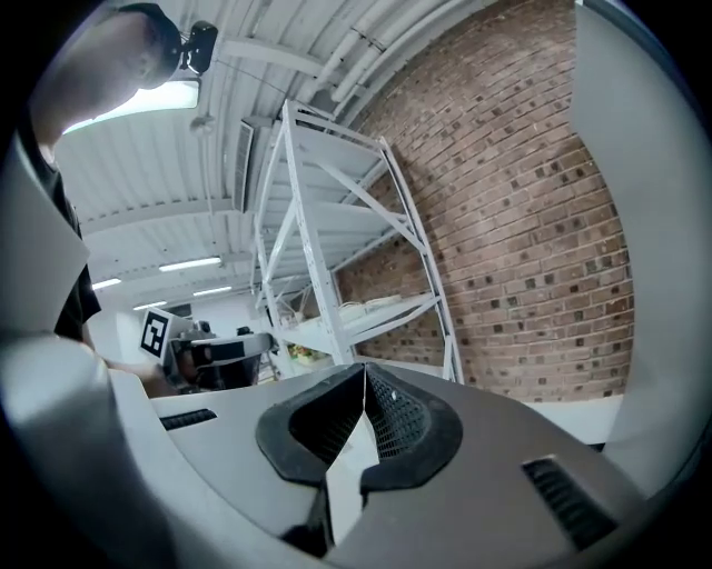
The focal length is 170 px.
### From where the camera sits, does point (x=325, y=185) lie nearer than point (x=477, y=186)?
No

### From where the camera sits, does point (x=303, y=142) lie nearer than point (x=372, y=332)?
No

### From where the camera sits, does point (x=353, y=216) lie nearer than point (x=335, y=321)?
No

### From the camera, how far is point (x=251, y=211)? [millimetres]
About 1998 mm

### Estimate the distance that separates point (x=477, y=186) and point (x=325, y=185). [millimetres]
About 873 mm

